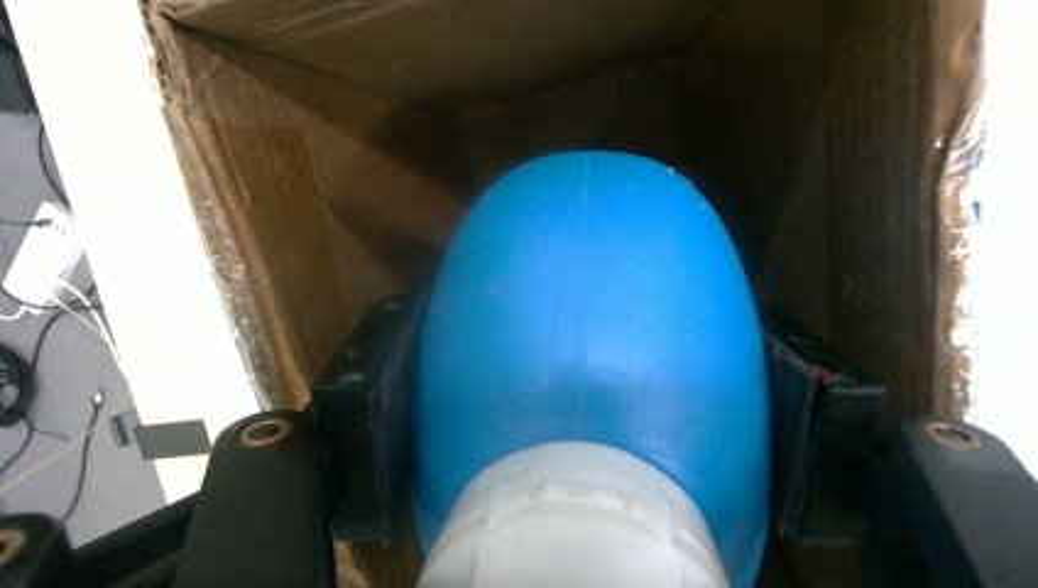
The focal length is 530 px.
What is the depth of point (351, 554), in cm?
7.8
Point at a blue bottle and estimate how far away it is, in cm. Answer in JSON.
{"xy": [593, 334], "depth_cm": 7.3}
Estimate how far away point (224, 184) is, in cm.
7.4
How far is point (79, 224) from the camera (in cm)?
28.5
